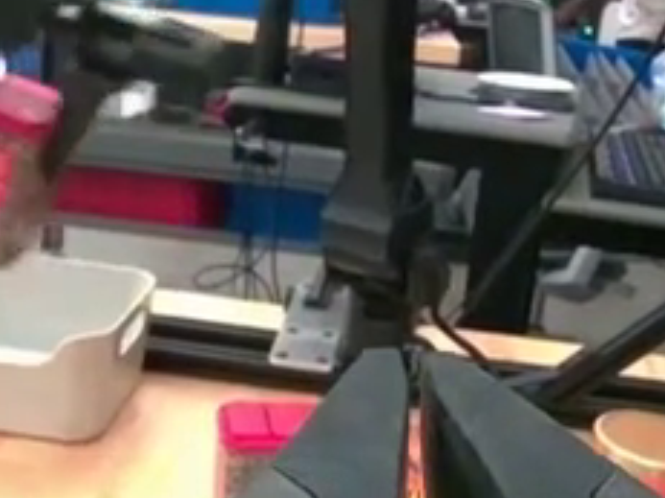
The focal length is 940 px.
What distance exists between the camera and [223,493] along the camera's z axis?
512mm

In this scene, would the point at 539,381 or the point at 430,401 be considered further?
the point at 539,381

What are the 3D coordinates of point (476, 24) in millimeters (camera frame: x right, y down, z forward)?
(344, -537, 2238)

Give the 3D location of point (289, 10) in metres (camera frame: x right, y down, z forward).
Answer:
(-0.061, -0.336, 1.315)

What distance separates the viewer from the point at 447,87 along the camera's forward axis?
4.451 ft

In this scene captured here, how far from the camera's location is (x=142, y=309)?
0.68 metres

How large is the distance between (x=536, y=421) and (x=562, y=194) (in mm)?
1155

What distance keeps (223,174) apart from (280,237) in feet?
0.76

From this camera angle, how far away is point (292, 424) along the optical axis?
51.0 cm

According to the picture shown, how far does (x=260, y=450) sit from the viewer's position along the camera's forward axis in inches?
19.53

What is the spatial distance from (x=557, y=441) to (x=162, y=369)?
0.68 meters

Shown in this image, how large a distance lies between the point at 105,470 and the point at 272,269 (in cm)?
175.1

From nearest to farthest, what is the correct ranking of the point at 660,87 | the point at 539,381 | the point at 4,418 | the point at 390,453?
the point at 390,453 < the point at 4,418 < the point at 539,381 < the point at 660,87

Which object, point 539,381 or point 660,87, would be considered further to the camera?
point 660,87

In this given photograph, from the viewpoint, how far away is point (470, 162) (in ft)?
3.81

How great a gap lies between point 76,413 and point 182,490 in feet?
0.30

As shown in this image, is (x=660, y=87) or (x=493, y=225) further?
(x=660, y=87)

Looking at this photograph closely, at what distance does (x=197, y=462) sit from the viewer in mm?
618

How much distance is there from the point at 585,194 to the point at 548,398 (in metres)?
0.56

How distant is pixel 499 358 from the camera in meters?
0.82

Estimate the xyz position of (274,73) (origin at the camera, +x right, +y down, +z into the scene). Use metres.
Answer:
(-0.082, -0.250, 1.334)

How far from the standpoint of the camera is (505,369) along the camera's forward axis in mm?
760

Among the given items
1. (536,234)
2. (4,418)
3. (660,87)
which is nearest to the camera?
(4,418)
